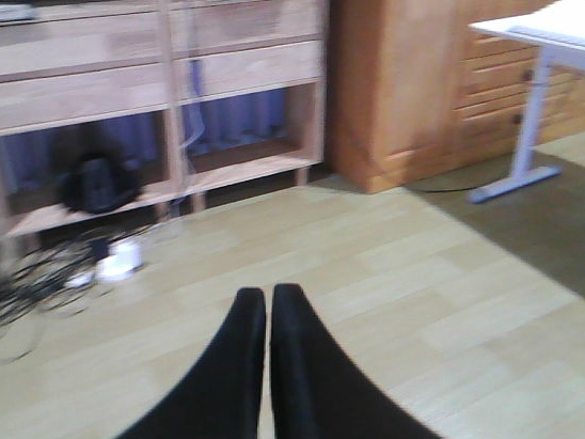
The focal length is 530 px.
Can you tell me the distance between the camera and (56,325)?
4.790 feet

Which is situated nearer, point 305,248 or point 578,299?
point 578,299

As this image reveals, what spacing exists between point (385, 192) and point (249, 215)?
558 mm

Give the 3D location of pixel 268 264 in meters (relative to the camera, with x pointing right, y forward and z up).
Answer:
(-0.077, 1.702, -0.144)

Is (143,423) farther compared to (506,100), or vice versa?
(506,100)

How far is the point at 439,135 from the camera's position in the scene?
6.996 ft

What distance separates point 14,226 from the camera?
168.4 centimetres

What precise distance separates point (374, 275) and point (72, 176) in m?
1.052

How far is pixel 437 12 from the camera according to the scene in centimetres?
183.8

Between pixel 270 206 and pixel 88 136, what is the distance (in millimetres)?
740

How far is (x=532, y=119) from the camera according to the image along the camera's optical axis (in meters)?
1.989

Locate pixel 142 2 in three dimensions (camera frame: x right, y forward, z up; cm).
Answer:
(-45.2, 154.8, 65.4)

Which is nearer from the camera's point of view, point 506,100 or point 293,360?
point 293,360

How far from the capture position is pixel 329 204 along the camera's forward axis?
6.667 feet

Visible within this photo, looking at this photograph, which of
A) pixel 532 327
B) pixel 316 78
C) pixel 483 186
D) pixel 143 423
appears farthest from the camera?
pixel 483 186

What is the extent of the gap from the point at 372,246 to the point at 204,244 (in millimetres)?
567

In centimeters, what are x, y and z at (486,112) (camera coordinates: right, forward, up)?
(80.1, 221.5, 44.4)

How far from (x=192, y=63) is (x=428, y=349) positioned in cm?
110.3

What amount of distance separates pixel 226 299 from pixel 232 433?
1.514 meters

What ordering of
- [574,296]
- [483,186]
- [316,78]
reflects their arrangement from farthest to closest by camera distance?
[483,186], [316,78], [574,296]

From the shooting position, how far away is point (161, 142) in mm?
1900

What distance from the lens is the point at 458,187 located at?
2143 millimetres

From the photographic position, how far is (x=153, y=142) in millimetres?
2092
